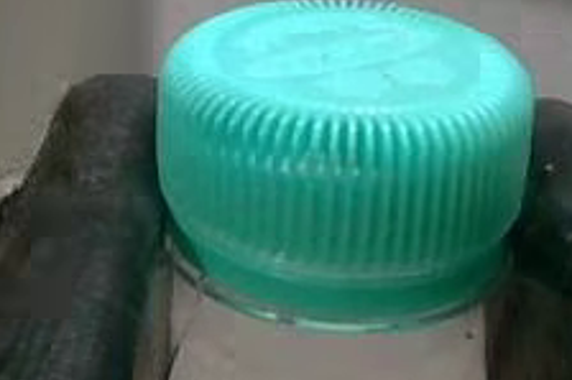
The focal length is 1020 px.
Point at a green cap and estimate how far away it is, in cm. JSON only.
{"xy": [340, 138], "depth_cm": 7.1}
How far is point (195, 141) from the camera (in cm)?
7.6
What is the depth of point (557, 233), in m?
0.073
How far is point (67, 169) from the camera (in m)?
0.079
